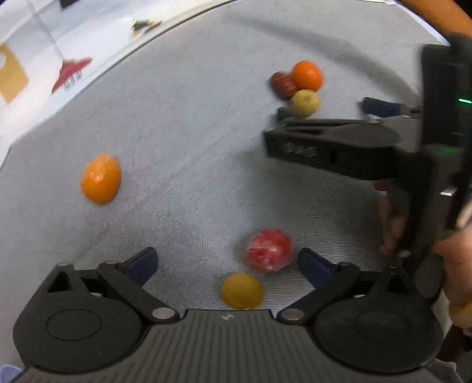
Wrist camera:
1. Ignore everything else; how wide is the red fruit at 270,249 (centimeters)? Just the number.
2.9
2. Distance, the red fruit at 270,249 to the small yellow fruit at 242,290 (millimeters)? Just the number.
31
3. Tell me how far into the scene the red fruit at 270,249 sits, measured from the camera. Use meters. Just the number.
0.127
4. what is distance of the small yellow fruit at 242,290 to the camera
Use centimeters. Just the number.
12.6
